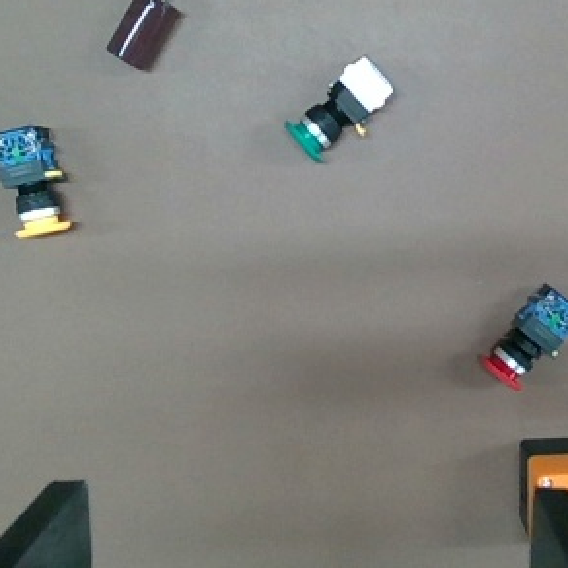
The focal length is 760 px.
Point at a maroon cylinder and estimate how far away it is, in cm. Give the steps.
Location: (152, 16)
Opposite edges: (125, 16), (167, 41)
Size in pixels = sqrt((167 - 125)^2 + (41 - 16)^2) = 49 px
Actual size: about 3.3 cm
Depth = focal length * actual size / size in pixels = 760 * 3.3 / 49 = 51.2 cm
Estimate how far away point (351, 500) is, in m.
0.604
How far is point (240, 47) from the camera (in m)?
0.553
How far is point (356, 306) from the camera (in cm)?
58.1
